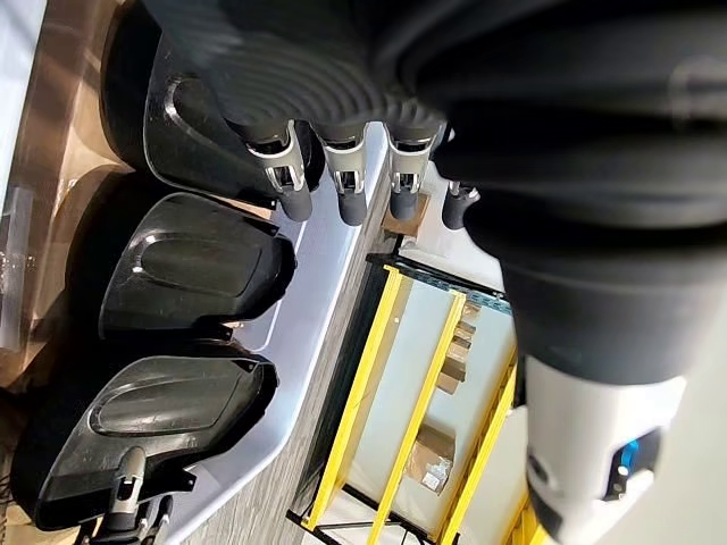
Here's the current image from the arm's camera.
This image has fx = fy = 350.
Could you figure out which of the spot at pixel column 40, row 358 and the spot at pixel column 420, row 60 is farther away?
The spot at pixel column 40, row 358 sits farther back.
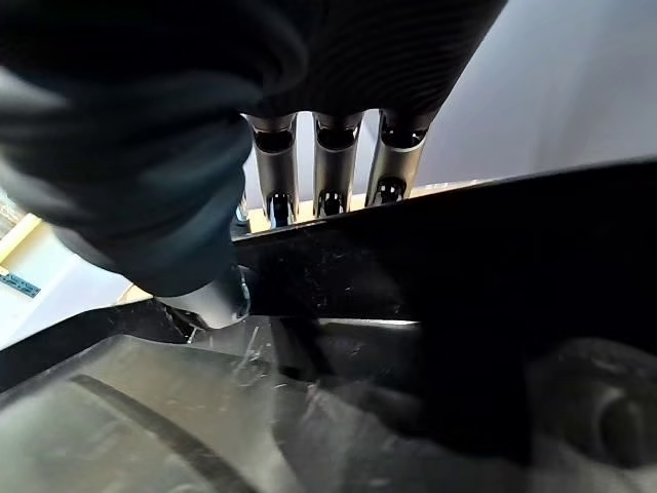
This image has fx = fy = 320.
Could you figure out which of the spot at pixel column 99, row 349 and the spot at pixel column 581, row 343 is farther away?
The spot at pixel column 99, row 349 sits farther back.
